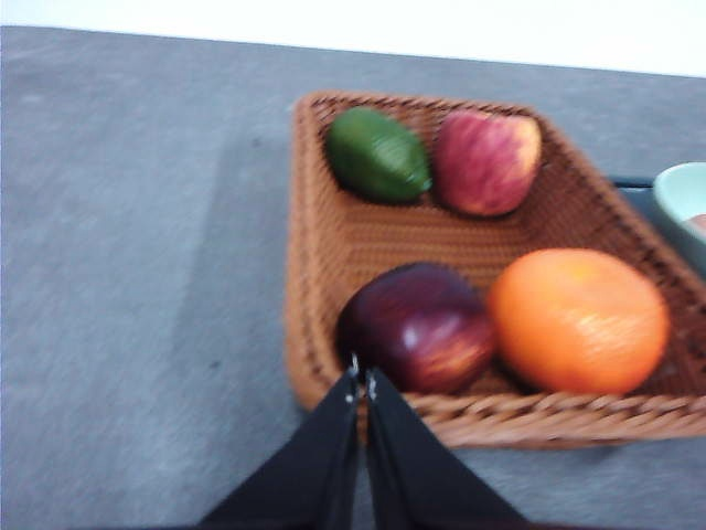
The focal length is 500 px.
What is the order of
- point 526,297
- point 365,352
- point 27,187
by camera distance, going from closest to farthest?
point 365,352, point 526,297, point 27,187

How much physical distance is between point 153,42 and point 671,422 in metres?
0.652

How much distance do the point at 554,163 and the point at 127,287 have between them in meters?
0.290

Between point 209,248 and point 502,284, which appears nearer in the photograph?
point 502,284

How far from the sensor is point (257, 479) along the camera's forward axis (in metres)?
0.079

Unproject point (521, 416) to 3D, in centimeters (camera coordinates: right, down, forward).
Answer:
(5.2, 5.1, 17.0)

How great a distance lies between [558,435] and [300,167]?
0.197 m

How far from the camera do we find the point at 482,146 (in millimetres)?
321

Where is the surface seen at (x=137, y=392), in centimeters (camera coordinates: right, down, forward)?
(-10.9, 6.1, 23.8)

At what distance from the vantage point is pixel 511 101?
58.3 cm

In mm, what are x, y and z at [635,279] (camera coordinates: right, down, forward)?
(121, 7, 228)

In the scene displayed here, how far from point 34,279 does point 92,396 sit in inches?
3.81

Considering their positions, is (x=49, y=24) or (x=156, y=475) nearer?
(x=156, y=475)

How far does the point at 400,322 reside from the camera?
19.8cm

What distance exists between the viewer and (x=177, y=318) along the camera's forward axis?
0.905 feet

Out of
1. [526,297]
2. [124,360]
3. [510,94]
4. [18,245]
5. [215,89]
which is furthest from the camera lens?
[510,94]

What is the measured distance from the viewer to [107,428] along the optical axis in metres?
0.222

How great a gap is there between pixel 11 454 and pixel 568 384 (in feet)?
0.768

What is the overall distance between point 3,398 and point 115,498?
78mm

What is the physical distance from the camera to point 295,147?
312mm

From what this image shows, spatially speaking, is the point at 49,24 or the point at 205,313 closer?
the point at 205,313

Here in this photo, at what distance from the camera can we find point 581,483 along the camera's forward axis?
224 mm

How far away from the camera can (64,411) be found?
0.743ft
